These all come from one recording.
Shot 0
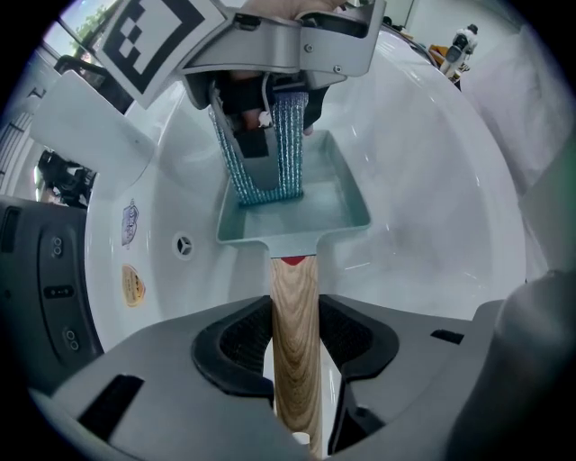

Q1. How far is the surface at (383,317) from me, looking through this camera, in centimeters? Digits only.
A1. 3.9

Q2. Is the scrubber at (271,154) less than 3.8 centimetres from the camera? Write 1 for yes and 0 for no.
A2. 0

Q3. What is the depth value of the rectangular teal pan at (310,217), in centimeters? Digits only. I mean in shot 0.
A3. 15.9

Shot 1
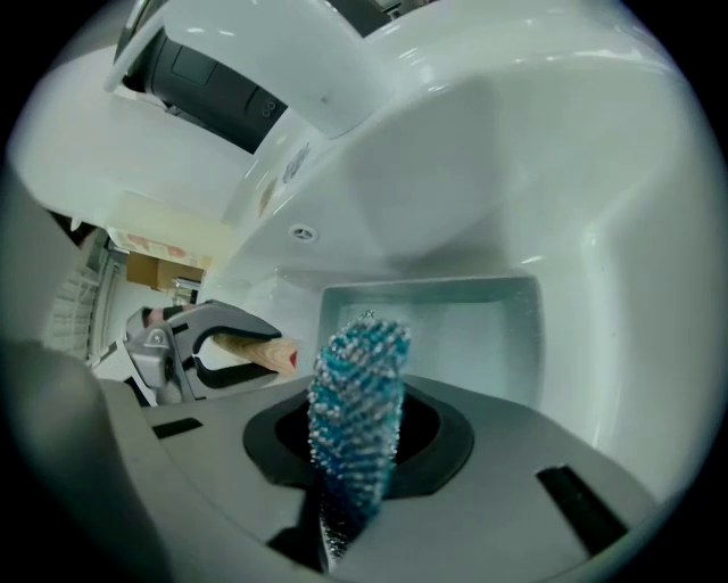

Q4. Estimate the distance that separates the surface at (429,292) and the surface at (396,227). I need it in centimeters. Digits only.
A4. 6.4

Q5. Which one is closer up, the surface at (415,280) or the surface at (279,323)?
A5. surface at (415,280)

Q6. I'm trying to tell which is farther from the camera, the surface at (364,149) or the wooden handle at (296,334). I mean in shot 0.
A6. surface at (364,149)

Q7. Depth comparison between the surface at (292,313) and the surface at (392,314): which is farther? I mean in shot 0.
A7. surface at (292,313)

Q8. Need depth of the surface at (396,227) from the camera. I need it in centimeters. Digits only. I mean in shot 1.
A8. 13.0

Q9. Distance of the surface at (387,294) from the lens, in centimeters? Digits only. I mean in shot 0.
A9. 15.5

